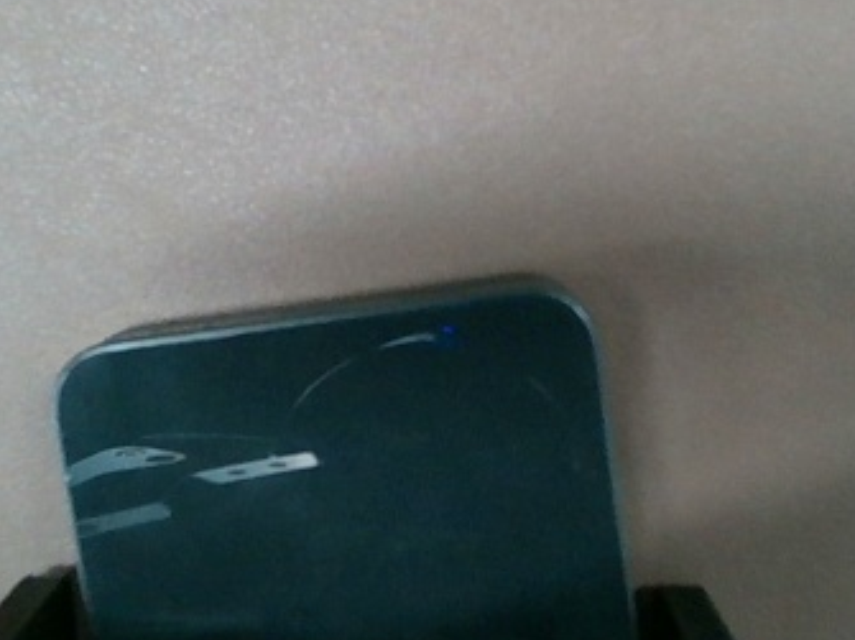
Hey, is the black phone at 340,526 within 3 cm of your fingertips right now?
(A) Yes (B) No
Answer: B
